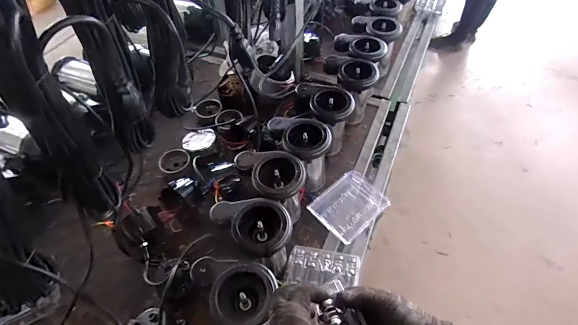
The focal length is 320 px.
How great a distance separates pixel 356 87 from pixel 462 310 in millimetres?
1308

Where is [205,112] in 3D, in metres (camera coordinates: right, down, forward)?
(-0.284, -0.170, 1.096)

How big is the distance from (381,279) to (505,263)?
602 millimetres

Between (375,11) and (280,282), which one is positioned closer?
(280,282)

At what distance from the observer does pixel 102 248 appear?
75.7 centimetres

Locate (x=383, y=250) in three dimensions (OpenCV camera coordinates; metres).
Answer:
(0.511, 0.475, 1.691)

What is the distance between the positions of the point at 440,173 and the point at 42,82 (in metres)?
1.986

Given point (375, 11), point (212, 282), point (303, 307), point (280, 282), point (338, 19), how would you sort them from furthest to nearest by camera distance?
point (338, 19) > point (375, 11) > point (280, 282) > point (212, 282) > point (303, 307)

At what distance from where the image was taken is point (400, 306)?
412 mm

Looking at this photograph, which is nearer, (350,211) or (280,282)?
(280,282)

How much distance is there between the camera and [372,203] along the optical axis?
2.833 feet

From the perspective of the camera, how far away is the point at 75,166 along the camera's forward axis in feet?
1.396

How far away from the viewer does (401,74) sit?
1.248m

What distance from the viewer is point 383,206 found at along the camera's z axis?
843mm

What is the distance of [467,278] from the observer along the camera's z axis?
5.121ft

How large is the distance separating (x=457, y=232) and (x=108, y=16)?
178.5cm

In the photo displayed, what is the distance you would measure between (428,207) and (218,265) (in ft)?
4.817

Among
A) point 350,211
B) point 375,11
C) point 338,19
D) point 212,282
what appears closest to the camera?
point 212,282

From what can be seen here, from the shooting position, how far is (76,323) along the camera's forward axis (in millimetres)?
693

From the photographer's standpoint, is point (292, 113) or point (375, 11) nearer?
point (292, 113)

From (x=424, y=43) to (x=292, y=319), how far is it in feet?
4.343

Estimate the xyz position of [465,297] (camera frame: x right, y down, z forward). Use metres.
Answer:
(0.885, 0.675, 1.556)

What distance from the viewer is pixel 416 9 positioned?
1.541m
